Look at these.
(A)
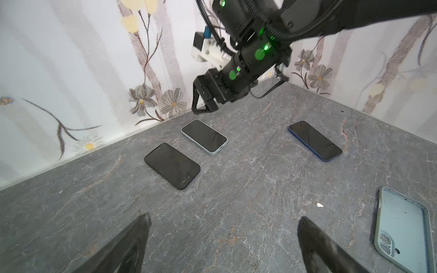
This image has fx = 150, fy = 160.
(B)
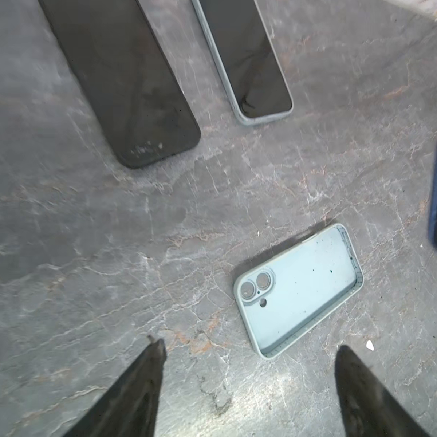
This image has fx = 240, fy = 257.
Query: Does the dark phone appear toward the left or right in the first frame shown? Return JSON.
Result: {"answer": "right"}
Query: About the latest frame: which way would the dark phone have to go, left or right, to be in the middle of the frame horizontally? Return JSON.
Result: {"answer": "right"}
